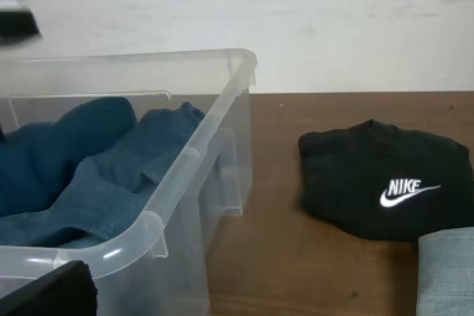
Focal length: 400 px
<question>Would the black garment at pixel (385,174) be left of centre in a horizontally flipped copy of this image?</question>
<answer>yes</answer>
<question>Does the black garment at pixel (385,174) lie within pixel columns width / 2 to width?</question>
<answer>yes</answer>
